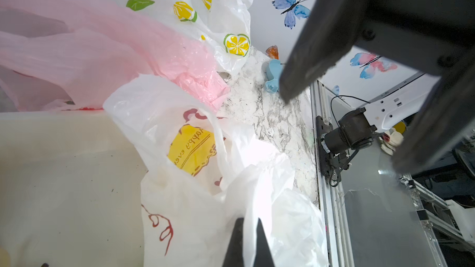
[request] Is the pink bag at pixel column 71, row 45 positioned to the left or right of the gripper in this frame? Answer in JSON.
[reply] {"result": "left"}
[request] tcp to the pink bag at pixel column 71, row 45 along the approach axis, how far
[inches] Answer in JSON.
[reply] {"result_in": 4.2}
